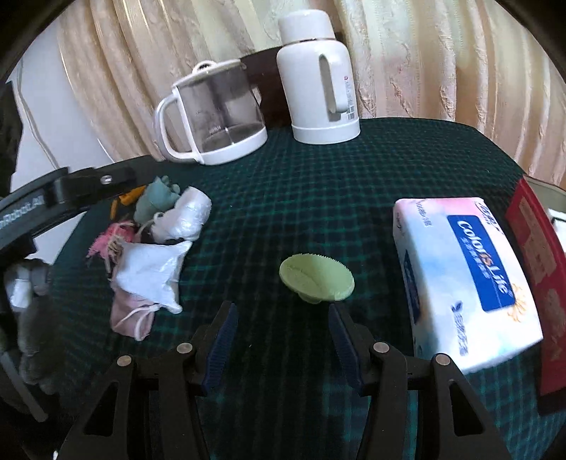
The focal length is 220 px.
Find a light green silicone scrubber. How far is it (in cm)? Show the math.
Position in the image: (317, 280)
Edge pixels: (316, 254), (316, 304)
Size in the image = 304 - 254 = 50 px
Real size ≈ 3.4 cm
Distance from the camera = focal length * real size / size in the image = 220 * 3.4 / 50 = 15.0 cm
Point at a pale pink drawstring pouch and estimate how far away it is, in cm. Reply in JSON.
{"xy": [131, 315], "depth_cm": 17.4}
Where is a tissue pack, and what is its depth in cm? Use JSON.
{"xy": [467, 276], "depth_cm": 8.9}
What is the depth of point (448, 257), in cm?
10.0
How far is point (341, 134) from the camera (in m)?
0.316
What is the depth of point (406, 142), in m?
0.294
